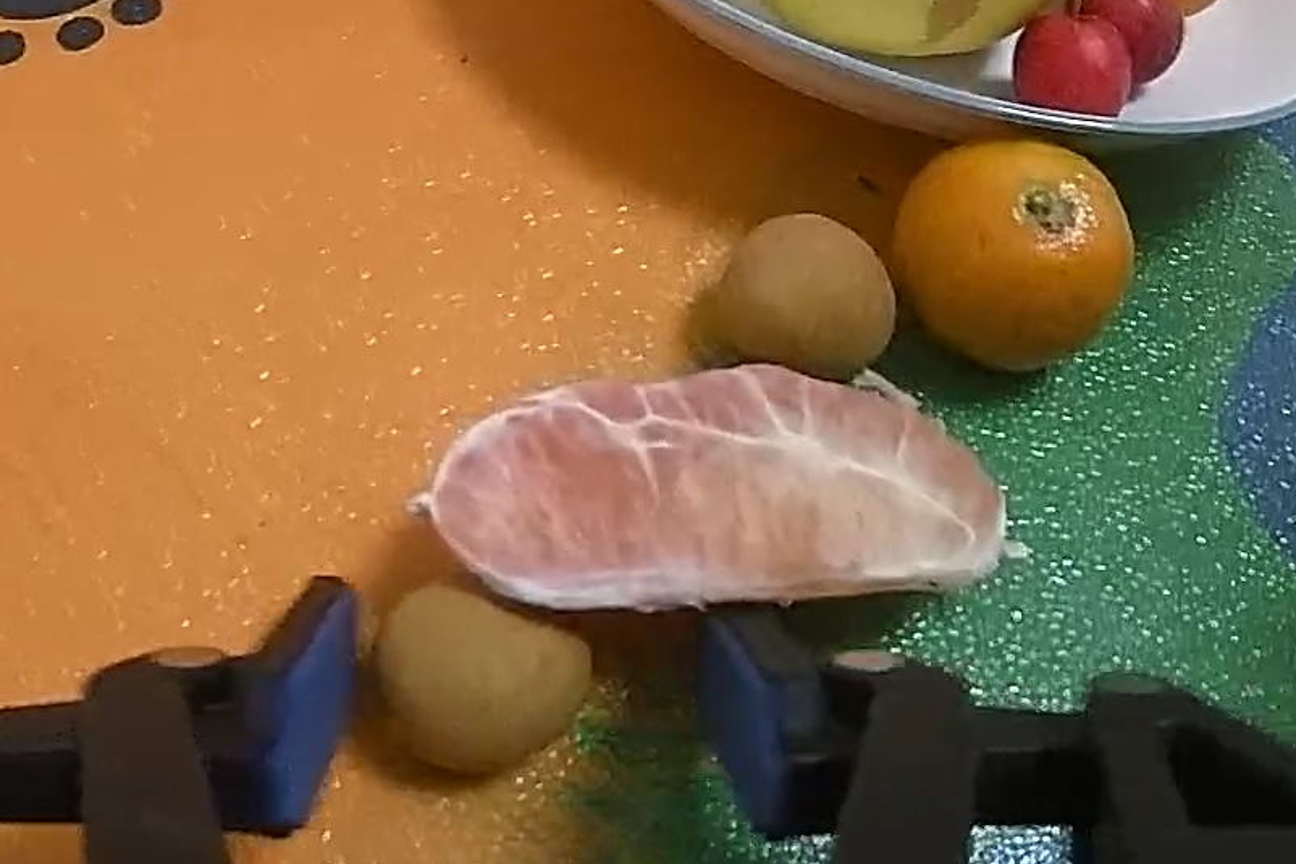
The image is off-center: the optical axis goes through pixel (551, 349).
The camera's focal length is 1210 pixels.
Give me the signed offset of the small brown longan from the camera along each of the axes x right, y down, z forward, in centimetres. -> -0.6, 4.3, 14.3
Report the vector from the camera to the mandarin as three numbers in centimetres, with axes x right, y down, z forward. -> 7.4, -1.0, 17.2
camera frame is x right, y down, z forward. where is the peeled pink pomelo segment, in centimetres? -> 2.4, 2.2, 15.0
